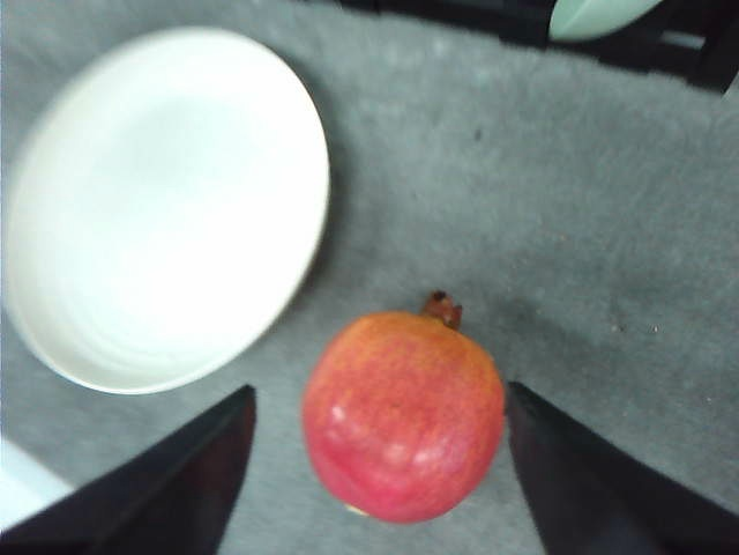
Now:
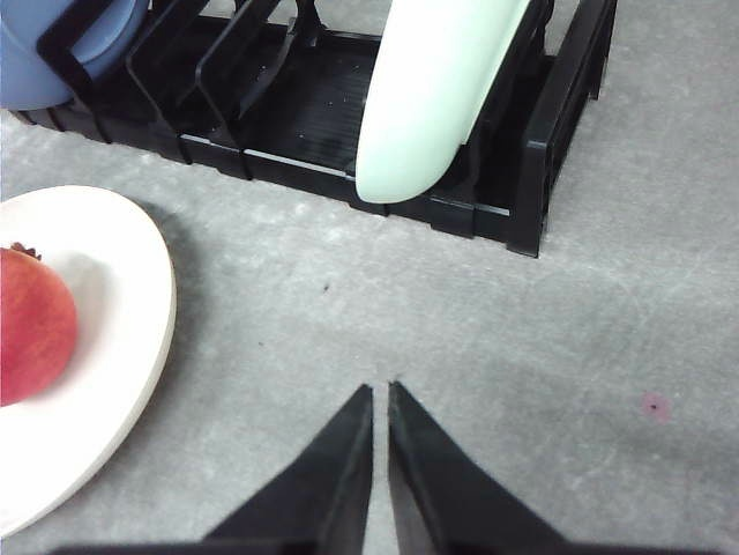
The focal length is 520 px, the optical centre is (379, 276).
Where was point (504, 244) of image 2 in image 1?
[683, 80]
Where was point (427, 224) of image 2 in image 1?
[594, 59]
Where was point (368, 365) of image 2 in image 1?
[532, 216]
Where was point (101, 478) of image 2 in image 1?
[280, 322]
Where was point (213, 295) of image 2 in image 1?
[355, 147]
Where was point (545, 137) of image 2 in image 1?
out of view
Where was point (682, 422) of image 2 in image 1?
out of view
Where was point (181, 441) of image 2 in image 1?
[348, 288]
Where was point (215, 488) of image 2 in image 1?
hidden
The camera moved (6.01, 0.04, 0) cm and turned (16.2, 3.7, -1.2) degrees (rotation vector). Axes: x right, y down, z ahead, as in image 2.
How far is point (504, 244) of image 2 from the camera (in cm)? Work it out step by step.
Match in image 1: (683, 80)
Lens distortion: small
Without the rotation = (683, 80) rotated by (-16.2, -3.7, 1.2) degrees = (626, 245)
Disparity in x = 626 − 504 = 122 px
Pixels from centre = 626 − 379 = 247 px
Depth = (focal length × move right − pixels from centre × move ahead) / disparity = (520 × 6.01 − 247 × 0) / 122 = (3125.2 − 0) / 122 = 3125.2 / 122 = 25.6 cm
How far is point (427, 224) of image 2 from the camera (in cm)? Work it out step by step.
Match in image 1: (594, 59)
Lens distortion: small
Without the rotation = (594, 59) rotated by (-16.2, -3.7, 1.2) degrees = (545, 224)
Disparity in x = 545 − 427 = 118 px
Pixels from centre = 545 − 379 = 166 px
Depth = (focal length × move right − pixels from centre × move ahead) / disparity = (520 × 6.01 − 166 × 0) / 118 = (3125.2 − 0) / 118 = 3125.2 / 118 = 26.5 cm
